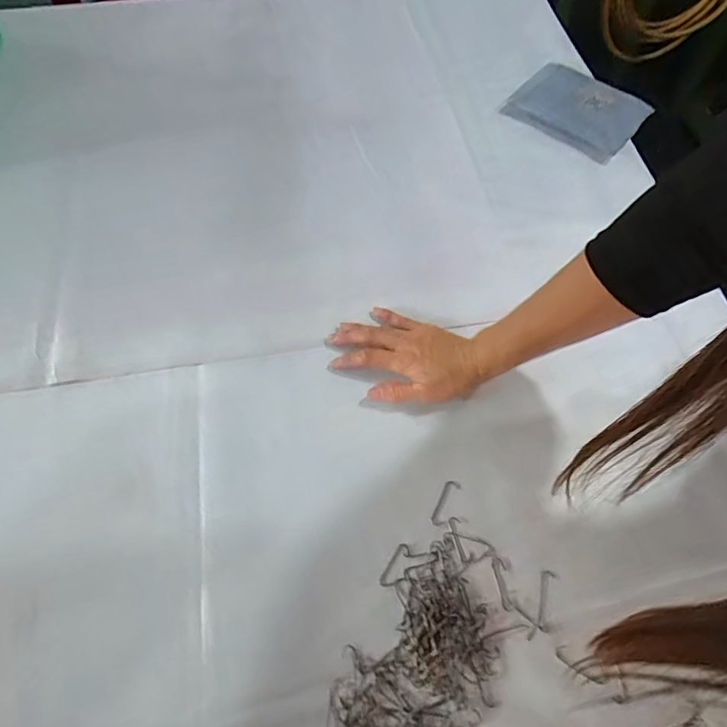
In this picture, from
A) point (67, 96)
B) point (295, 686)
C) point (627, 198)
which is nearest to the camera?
point (295, 686)

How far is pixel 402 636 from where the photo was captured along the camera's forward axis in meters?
0.39

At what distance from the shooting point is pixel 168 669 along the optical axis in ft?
1.29

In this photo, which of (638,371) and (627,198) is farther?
(627,198)

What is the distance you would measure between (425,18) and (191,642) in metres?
0.96

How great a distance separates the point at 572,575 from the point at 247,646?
274mm

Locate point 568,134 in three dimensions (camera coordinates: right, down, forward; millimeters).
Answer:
(271, -302, 647)

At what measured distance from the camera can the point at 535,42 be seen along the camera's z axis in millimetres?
790

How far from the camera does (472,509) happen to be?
44.3 cm

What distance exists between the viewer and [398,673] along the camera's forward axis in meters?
0.38

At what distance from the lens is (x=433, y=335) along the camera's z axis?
49.2 centimetres

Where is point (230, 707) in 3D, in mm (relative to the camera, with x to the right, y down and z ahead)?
(-98, 258, 377)

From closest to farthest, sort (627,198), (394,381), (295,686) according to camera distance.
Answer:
(295,686), (394,381), (627,198)

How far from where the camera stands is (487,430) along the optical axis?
1.581 ft

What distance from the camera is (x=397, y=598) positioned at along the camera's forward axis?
0.41m

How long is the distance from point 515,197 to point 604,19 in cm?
107.5

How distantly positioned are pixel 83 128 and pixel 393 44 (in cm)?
49.1

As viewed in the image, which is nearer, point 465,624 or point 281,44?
point 465,624

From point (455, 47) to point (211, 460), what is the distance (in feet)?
2.49

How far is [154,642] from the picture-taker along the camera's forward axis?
1.319ft

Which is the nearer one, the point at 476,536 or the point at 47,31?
the point at 476,536

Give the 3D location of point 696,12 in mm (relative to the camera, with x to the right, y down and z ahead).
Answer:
(913, -959, 1324)

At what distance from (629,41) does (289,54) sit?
111.4cm
